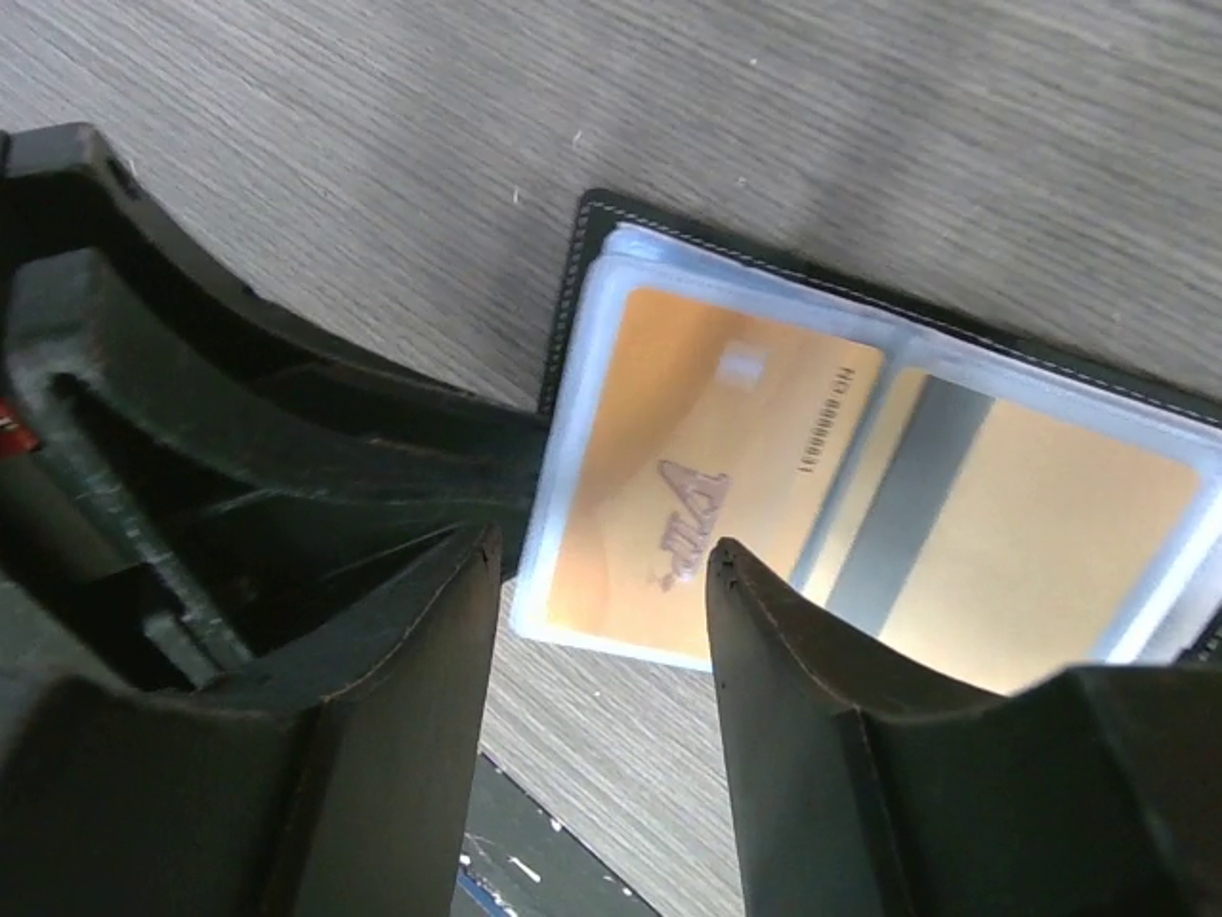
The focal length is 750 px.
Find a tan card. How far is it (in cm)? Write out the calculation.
Location: (728, 415)
Edges: (587, 452), (815, 514)
Span in the image = √((815 − 587)² + (514 − 452)²) = 236 px
Physical span ≈ 5.2 cm
Depth = focal length × physical span / span in the image = 750 × 5.2 / 236 = 16.5 cm
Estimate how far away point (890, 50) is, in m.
0.141
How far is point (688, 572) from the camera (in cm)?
17.5
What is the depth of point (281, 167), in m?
0.229
